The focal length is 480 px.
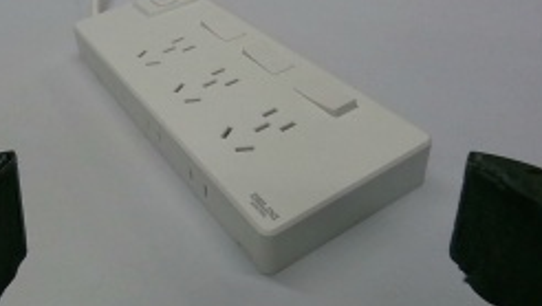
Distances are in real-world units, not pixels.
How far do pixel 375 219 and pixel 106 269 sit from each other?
0.112 m

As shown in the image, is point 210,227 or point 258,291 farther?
point 210,227

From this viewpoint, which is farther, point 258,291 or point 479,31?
point 479,31

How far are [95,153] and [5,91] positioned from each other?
3.80 inches

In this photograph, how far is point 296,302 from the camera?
0.179 m

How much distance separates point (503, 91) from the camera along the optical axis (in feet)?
0.889

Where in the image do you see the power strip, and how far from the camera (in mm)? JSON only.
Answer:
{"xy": [245, 111], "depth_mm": 223}

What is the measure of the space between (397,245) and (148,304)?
99 mm

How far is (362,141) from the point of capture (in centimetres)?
20.6

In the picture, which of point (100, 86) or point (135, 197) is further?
point (100, 86)

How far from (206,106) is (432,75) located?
134 millimetres

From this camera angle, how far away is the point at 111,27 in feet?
0.951

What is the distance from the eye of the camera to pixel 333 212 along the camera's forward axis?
0.190 m

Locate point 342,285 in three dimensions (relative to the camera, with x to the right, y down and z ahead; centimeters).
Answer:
(2.5, 4.9, 18.4)

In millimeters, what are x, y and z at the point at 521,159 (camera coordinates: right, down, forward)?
(110, 3, 234)

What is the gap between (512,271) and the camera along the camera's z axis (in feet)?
0.288

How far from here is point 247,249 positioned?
0.623ft

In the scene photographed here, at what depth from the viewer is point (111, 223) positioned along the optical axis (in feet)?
0.672
